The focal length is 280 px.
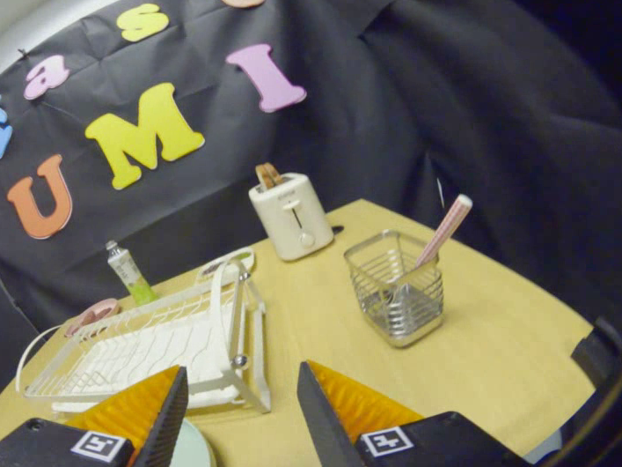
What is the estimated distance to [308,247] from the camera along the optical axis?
0.565m

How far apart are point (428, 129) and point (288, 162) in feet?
1.664

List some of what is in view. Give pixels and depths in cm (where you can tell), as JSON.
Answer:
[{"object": "cream toaster", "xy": [291, 215], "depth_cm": 54.4}, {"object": "wire basket", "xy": [397, 290]}, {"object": "small green tube", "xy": [128, 272], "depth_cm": 58.6}, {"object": "pink-handled spoon", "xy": [445, 228]}, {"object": "wooden table", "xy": [489, 356]}, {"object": "white wire dish rack", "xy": [155, 348]}]

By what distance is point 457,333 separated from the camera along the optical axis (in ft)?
0.838

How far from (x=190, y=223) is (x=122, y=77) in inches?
26.28

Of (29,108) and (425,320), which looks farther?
(29,108)

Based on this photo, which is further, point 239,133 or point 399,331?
point 239,133

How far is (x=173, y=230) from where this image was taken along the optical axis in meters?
0.830

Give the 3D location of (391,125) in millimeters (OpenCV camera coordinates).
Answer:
(296, -419, 878)

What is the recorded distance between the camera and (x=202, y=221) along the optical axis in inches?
33.33

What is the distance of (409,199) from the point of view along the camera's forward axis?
961 mm

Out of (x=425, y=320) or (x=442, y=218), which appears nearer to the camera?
(x=425, y=320)

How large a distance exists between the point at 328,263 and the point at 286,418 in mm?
354

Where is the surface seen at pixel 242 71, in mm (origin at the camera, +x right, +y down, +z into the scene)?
(-179, -610, 760)

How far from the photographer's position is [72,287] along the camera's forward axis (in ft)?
2.519

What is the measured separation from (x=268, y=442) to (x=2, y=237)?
126.4cm

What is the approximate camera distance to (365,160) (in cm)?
90.1

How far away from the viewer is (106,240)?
78.2 cm
